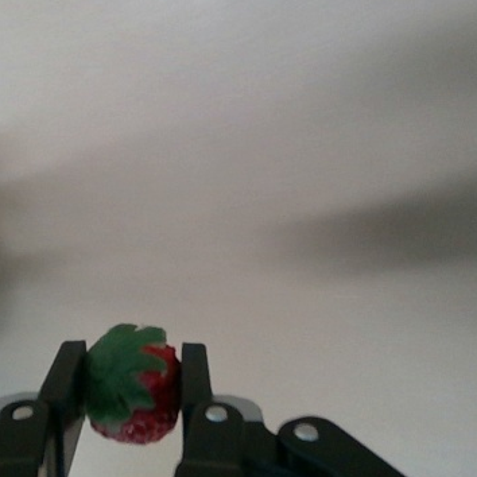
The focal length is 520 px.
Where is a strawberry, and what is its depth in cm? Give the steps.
Pixel: (132, 367)
Endpoints: (132, 325), (132, 442)
Size in the image = 442 - 325 = 117 px
True size ≈ 3.1 cm
Depth = focal length × true size / size in the image = 520 × 3.1 / 117 = 13.8 cm
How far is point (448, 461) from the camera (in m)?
0.285
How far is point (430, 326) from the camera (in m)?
0.263
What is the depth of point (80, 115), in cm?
30.5
